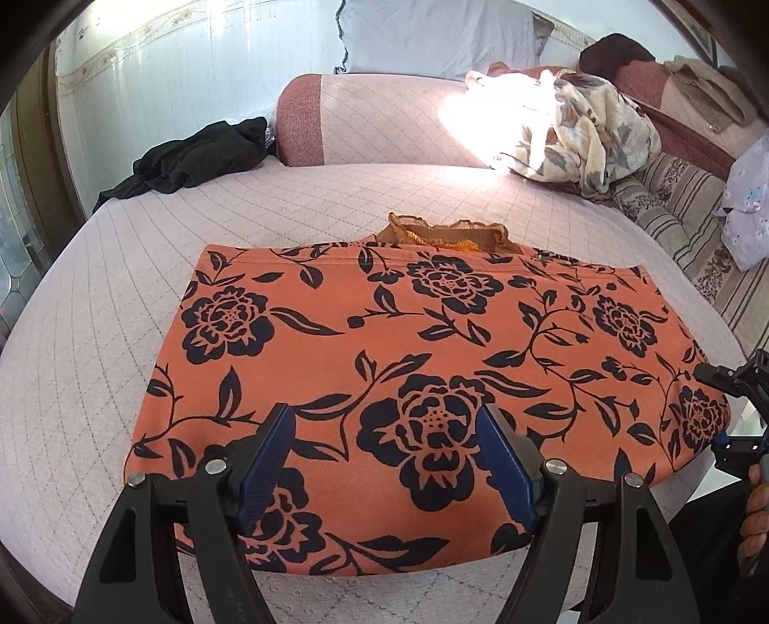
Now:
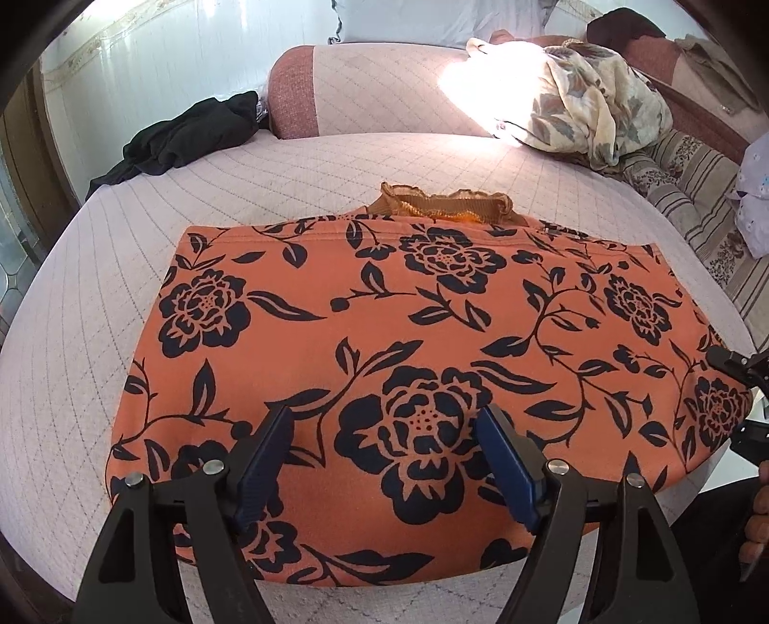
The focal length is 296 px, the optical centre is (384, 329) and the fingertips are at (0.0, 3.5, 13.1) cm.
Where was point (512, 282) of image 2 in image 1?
[509, 304]
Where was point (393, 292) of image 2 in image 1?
[404, 312]
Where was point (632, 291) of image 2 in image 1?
[620, 309]
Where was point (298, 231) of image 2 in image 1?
[313, 255]
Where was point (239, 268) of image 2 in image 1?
[259, 286]
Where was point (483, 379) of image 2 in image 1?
[486, 385]
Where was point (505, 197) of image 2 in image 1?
[501, 227]
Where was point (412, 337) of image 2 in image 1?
[422, 351]
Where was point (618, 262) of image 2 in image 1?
[606, 284]
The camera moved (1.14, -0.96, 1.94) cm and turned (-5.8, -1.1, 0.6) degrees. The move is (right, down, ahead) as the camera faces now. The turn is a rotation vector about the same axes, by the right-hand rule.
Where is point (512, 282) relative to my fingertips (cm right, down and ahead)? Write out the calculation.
Match in image 1: (509, 304)
Lens distortion: too large to triangulate
Depth by eye ≈ 19.1 cm
Right of the camera ≈ 9.0 cm
Down from the camera ≈ -3.2 cm
Offset = (right, down, depth) − fingertips = (9.0, -3.2, 19.1) − (0.0, 3.5, 13.1) = (9.0, -6.7, 6.0) cm
Between the fingers? no
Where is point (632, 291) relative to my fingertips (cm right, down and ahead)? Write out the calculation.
Match in image 1: (620, 309)
Lens distortion: too large to triangulate
Depth by eye ≈ 19.3 cm
Right of the camera ≈ 22.3 cm
Down from the camera ≈ -3.4 cm
Offset = (right, down, depth) − fingertips = (22.3, -3.4, 19.3) − (0.0, 3.5, 13.1) = (22.3, -6.9, 6.2) cm
Between the fingers? no
